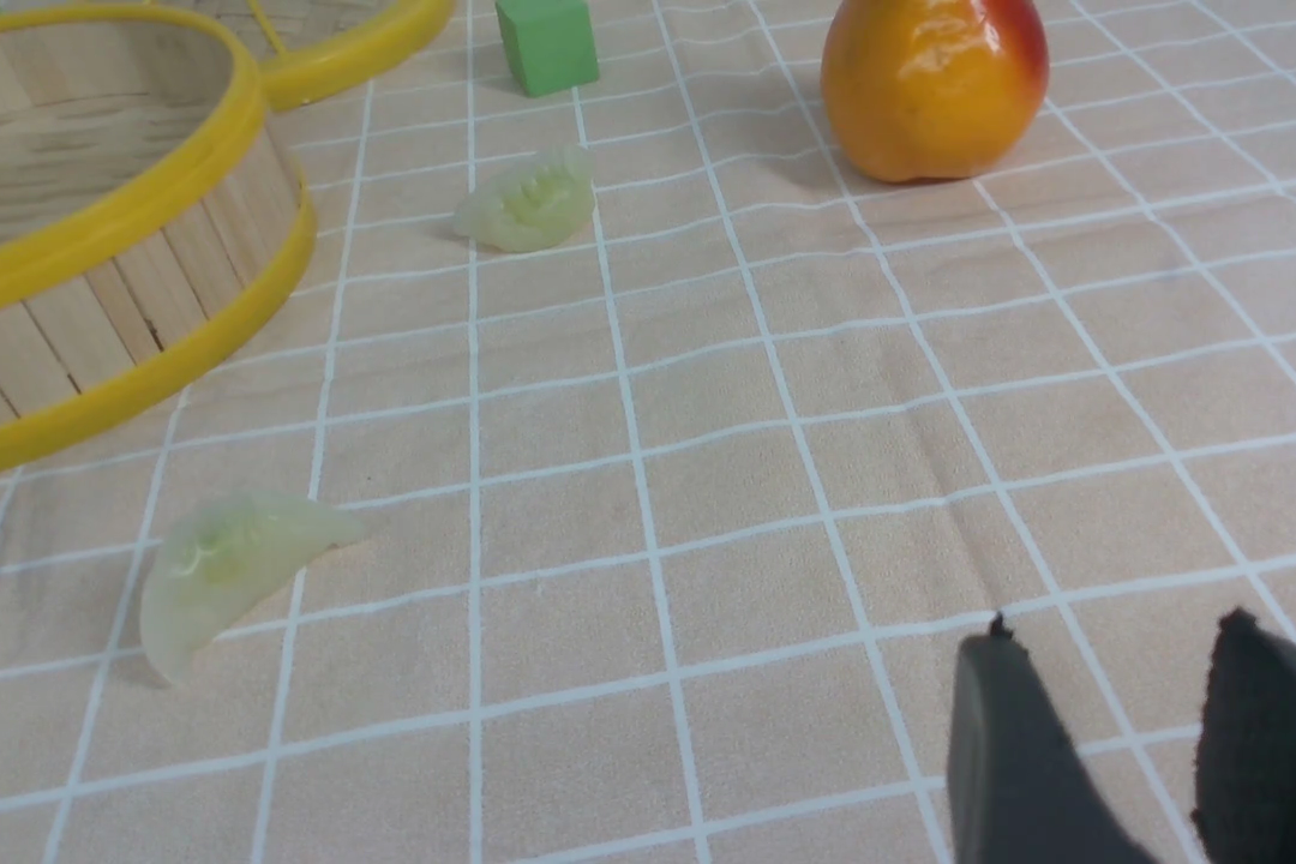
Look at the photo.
Q: Before I do anything, I need to know how wide the pale green dumpling at (526, 208) is. [m] Leave out the unit.
A: 0.031
Q: How long would the pale green dumpling at (526, 208) be if I held it up to a ruler (m)? Leave out the unit.
A: 0.052
Q: How far off is the pale green dumpling at (526, 208) from whoever took this picture (m)? Leave out the unit.
A: 0.401
